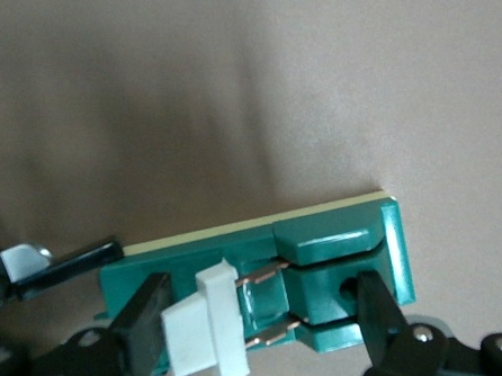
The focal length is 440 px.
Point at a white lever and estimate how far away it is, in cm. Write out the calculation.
Position in the image: (204, 325)
Endpoints: (164, 330), (241, 320)
Span in pixels = √((241 − 164)² + (330 − 320)²) = 78 px
Real span ≈ 2.5 cm
Depth = focal length × real span ÷ span in pixels = 440 × 2.5 ÷ 78 = 14.1 cm
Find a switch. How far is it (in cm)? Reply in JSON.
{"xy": [344, 242], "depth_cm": 15.1}
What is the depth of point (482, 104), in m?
0.20
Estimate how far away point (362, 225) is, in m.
0.16
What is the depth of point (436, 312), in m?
0.20
